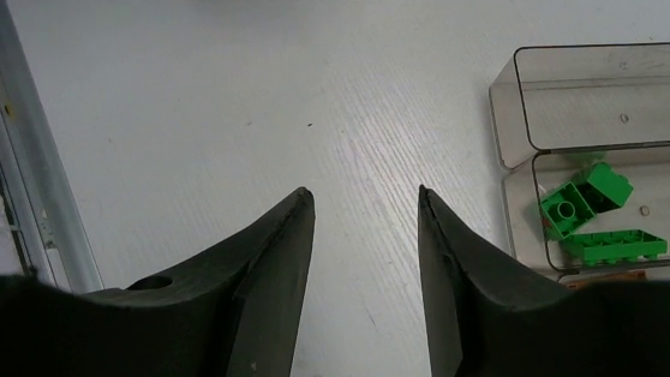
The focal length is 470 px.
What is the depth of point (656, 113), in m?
0.397
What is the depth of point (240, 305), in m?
0.074
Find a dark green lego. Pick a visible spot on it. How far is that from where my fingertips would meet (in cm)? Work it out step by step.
Where the fingertips would meet: pixel (364, 199), depth ≈ 14.9 cm
Dark green lego: pixel (606, 191), depth ≈ 33.7 cm
Ahead = object depth − fingertip depth = 33.7 − 14.9 = 18.8 cm
Right of the fingertips ≈ 16.7 cm
Down from the fingertips ≈ 1.5 cm
Distance = √(ahead² + right² + down²) = √(18.8² + 16.7² + 1.5²) = 25.2 cm
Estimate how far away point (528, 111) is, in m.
0.387
